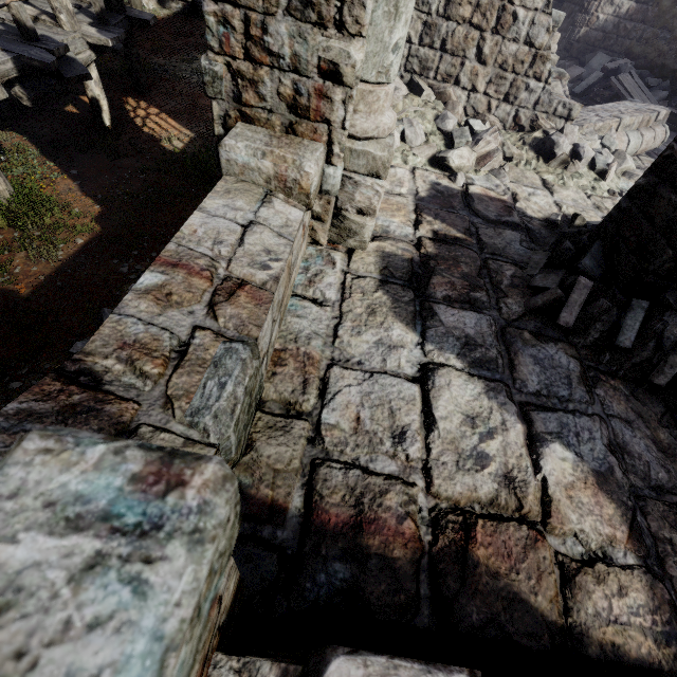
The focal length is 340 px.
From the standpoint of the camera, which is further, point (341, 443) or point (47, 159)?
point (47, 159)

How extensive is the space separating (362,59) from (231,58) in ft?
3.65

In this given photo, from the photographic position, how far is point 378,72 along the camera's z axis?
309 cm

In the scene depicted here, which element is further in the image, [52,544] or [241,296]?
[241,296]

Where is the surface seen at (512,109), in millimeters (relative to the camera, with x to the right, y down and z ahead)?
(3857, -5077, 7504)

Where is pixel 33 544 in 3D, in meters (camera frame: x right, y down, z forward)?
(-0.33, 0.22, 0.37)

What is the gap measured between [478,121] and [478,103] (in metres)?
0.86

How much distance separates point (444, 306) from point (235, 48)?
3.15 m

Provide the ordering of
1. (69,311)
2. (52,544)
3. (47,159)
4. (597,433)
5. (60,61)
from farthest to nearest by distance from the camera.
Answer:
1. (47,159)
2. (60,61)
3. (69,311)
4. (597,433)
5. (52,544)

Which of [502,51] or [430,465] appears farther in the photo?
[502,51]

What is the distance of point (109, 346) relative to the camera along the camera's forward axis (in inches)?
69.0

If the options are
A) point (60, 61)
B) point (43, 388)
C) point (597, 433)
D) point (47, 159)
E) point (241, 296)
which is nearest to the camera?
point (43, 388)

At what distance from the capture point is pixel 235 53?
9.32 feet

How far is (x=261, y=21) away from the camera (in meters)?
2.67

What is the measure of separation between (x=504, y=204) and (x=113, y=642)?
7.01m

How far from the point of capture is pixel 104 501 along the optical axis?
404 millimetres

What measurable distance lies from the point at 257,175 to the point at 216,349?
186cm

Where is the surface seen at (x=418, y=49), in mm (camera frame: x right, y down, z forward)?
(1641, -5946, 6957)

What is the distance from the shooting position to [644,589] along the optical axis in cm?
247

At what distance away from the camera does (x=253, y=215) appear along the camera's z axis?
9.26ft

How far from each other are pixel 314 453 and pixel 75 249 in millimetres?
6378

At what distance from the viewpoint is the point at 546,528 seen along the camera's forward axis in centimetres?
260

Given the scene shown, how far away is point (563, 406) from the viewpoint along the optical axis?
3373 mm
